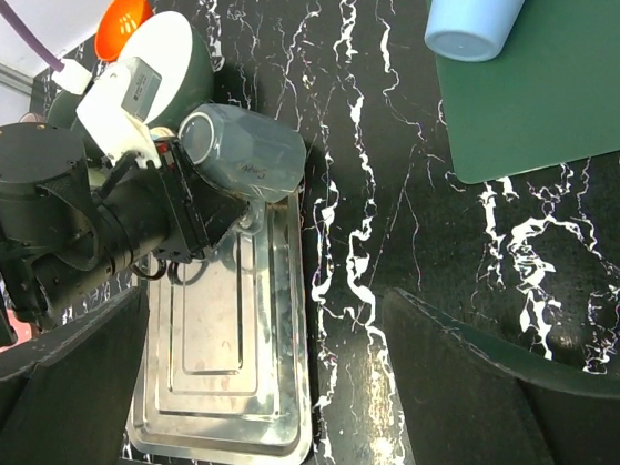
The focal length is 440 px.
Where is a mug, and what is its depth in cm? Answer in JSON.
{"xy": [243, 153], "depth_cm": 37.6}
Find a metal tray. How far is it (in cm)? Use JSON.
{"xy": [232, 381], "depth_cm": 45.6}
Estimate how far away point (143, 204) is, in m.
0.322
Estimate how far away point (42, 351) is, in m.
0.090
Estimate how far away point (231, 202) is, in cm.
40.5
